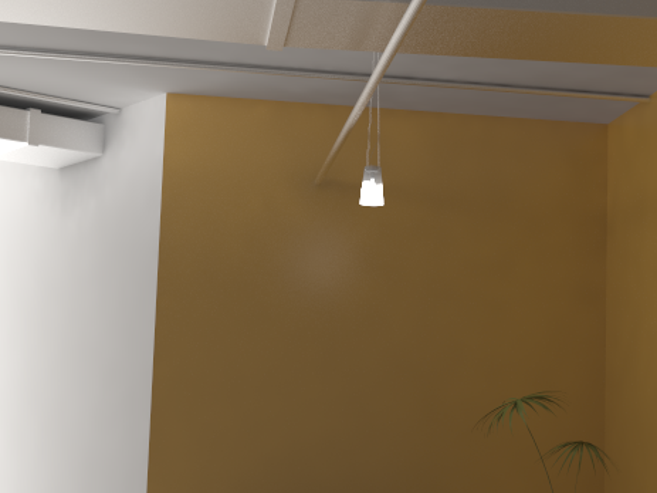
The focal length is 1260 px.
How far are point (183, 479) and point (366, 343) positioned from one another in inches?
76.7

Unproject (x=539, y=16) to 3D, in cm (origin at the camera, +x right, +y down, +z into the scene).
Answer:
(121, -131, 712)

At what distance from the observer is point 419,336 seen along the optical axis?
11169mm

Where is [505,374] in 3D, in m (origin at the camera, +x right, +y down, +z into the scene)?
(1.59, 1.15, 11.20)

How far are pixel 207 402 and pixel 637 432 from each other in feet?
12.0

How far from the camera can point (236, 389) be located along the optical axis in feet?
35.9

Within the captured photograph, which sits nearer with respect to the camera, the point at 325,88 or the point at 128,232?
the point at 325,88

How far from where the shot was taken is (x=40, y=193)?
13162 mm

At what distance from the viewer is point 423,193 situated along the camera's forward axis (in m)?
11.3

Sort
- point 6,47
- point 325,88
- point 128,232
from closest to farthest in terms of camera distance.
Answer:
point 6,47 → point 325,88 → point 128,232

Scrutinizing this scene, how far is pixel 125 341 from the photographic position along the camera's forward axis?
1134 centimetres

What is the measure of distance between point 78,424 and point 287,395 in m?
2.20

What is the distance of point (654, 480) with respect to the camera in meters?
9.94

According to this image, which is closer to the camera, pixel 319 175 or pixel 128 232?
pixel 319 175

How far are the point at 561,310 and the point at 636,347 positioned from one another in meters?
0.99

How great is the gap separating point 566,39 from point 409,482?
4843 mm

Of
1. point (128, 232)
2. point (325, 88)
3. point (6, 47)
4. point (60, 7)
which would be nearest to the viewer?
point (60, 7)

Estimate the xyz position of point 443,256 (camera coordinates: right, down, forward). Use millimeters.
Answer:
(1036, 90, 11280)

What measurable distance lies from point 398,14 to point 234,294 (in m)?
4.41

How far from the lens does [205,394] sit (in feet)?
35.8

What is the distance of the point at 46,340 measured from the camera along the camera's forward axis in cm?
1269

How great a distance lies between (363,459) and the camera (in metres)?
11.0

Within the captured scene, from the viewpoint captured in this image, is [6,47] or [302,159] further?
[302,159]
